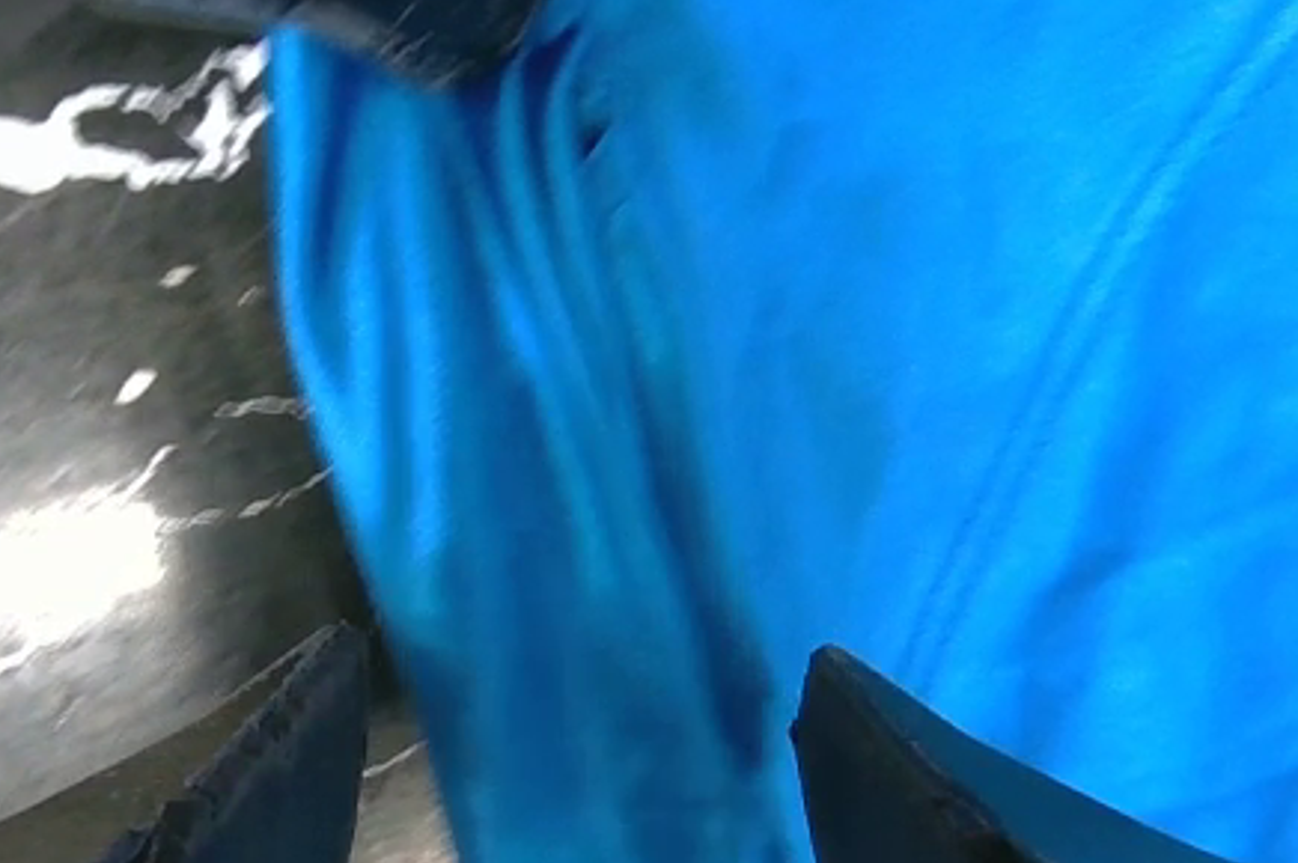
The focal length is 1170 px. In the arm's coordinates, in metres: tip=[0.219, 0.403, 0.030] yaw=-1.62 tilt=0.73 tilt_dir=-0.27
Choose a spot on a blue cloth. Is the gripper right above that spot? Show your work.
Blue cloth: pixel (966, 260)
Spot straight below the gripper: (555, 648)
Error right in the picture ≈ 0.059 m
Error up in the picture ≈ 0.052 m
Picture right, in the arm's axes = (cos(yaw), sin(yaw)) = (cos(-1.62), sin(-1.62)) = (-0.049, -0.999)
Picture up, in the arm's axes = (-sin(yaw), cos(yaw)) = (0.999, -0.049)
Move = error right · picture right + error up · picture up = 0.059 · (-0.049, -0.999) + 0.052 · (0.999, -0.049) = (0.049, -0.061) m
Goal = tip + move = (0.219, 0.403) + (0.049, -0.061) = (0.268, 0.342) m
Distance to move = √(0.049² + (-0.061)²) = 0.078 m
Lined up (within 0.02 m)? 0.078 ≥ 0.02, so no
